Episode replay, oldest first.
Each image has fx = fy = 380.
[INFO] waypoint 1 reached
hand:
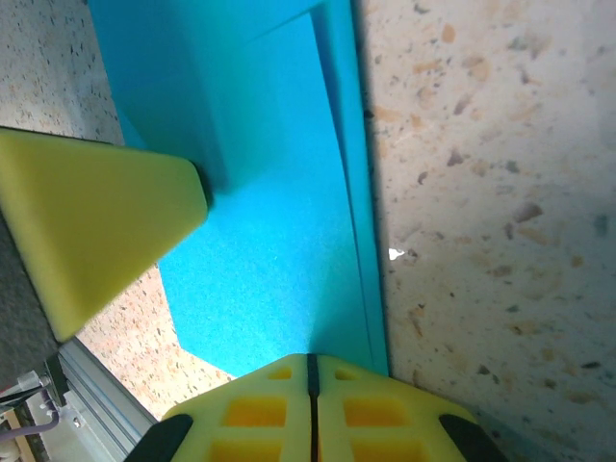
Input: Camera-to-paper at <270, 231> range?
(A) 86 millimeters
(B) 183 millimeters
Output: A
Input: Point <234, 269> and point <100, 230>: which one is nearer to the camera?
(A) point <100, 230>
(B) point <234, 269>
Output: A
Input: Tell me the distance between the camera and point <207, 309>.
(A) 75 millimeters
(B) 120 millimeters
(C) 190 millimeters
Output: B
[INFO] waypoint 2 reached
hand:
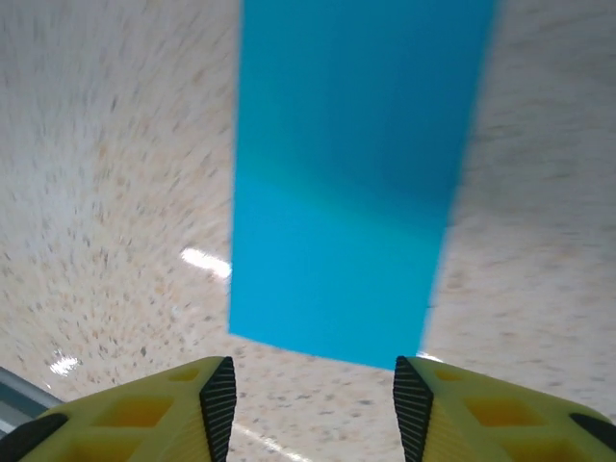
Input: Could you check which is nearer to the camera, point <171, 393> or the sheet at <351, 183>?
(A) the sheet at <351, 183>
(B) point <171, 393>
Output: B
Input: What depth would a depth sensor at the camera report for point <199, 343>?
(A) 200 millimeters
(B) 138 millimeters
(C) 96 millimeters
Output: A
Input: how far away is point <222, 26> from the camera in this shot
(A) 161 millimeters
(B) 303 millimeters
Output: A
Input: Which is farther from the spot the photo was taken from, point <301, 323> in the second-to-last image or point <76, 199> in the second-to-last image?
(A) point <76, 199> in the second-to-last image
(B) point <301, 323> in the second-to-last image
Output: B
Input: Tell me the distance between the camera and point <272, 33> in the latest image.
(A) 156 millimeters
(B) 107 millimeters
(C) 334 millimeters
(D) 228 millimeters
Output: A
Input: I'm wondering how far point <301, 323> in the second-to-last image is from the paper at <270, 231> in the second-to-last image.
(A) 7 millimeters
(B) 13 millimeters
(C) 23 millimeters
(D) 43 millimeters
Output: C
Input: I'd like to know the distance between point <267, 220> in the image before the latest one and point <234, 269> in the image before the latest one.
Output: 23 millimeters
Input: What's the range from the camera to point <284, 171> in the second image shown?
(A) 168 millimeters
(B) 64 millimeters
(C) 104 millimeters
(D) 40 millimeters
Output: A
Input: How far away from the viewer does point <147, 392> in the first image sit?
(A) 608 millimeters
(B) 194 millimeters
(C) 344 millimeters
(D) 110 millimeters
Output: B
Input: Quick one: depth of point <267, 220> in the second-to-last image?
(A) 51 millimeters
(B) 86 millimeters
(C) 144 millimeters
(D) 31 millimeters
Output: B
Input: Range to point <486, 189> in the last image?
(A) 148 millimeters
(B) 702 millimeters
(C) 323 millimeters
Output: A
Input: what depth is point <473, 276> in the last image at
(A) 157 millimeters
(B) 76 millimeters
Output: A
